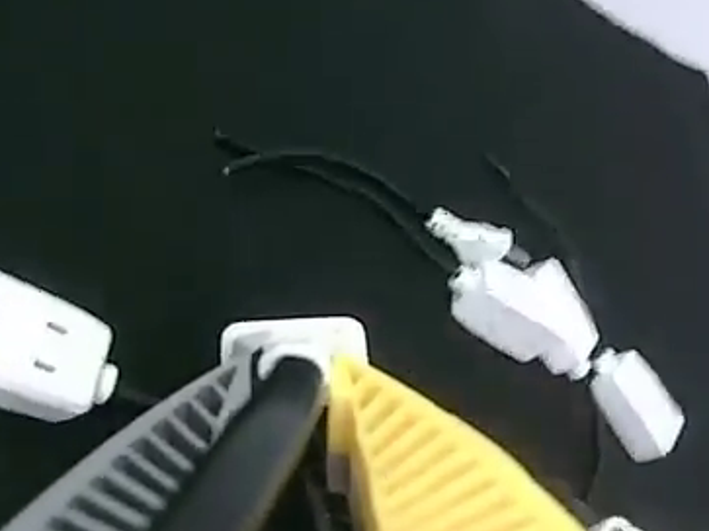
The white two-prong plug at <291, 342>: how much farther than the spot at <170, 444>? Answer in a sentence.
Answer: It's 1.0 inches farther away.
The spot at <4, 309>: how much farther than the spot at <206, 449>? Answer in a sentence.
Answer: It's 5.6 inches farther away.
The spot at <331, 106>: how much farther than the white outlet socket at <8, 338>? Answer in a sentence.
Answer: It's 6.3 inches farther away.
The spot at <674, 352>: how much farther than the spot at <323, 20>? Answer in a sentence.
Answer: It's 4.7 inches farther away.
